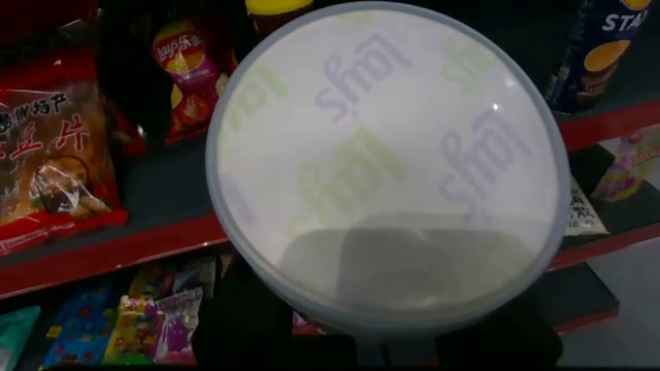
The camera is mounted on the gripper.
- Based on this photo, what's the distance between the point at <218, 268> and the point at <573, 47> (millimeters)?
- 811 millimeters
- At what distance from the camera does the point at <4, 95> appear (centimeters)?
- That's 45.2 centimeters.
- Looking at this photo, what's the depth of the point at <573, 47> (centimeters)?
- The camera is 42.4 centimeters from the point at <573, 47>.
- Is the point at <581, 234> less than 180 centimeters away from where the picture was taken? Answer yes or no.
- Yes
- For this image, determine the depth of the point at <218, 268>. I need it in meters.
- Estimated at 0.834 meters.
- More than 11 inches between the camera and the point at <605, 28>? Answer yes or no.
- Yes
